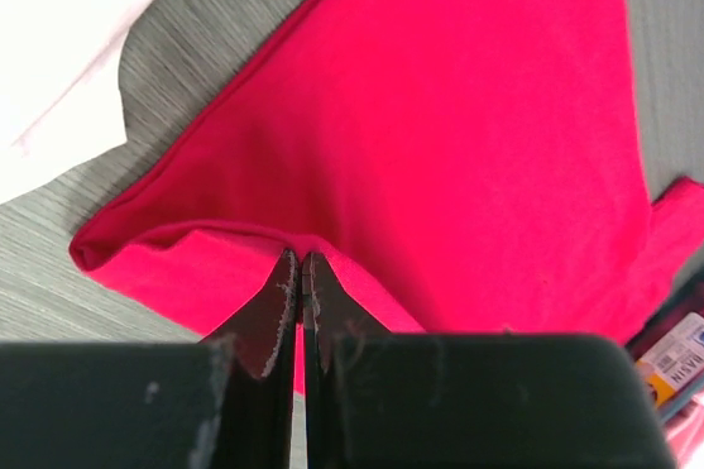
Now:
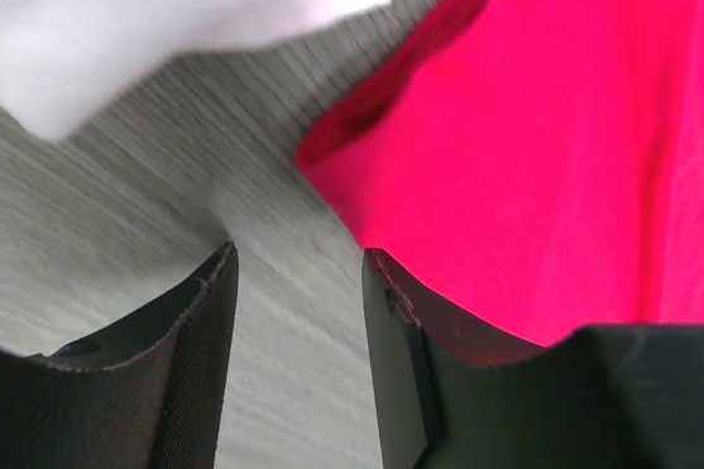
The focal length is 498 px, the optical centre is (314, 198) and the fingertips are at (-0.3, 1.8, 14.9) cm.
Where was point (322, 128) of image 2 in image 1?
[95, 217]
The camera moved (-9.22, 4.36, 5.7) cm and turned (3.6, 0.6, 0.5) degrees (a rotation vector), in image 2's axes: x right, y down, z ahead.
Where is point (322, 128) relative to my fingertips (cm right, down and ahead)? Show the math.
Match in image 1: (95, 217)
Lens distortion: small
Corrected for the turn = (95, 217) rotated by (-3.6, -0.6, -0.5) degrees = (88, 251)
Shift in x = 88 - 322 = -234 px
Pixels from centre = 88 - 314 = -226 px
Depth = (focal length * move right - pixels from centre * move ahead) / shift = (498 * (-9.22) - (-226) * 5.7) / (-234) = (-4591.56 - (-1288.2)) / (-234) = -3303.36 / (-234) = 14.1 cm
Right of the camera = (x - centre x) * depth / focal length = (322 - 314) * 14.1 / 498 = 0.2 cm
Down from the camera = (y - centre y) * depth / focal length = (128 - 198) * 14.1 / 498 = -2.0 cm
Offset = (right, down, depth) - fingertips = (0.2, -2.0, 14.1) - (-0.3, 1.8, 14.9) = (0.5, -3.8, -0.8) cm
If I closed now, would that point be between the fingertips? no
